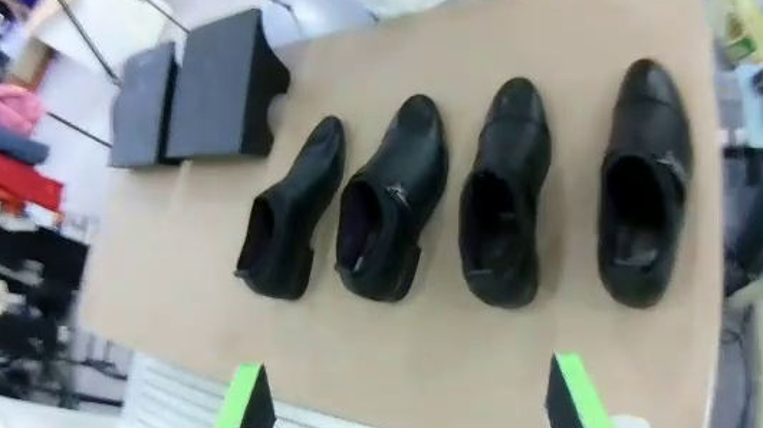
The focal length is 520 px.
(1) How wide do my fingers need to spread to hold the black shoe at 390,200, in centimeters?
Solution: roughly 10.3 centimetres
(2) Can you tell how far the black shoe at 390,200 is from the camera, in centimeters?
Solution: The camera is 57.0 centimetres from the black shoe at 390,200.
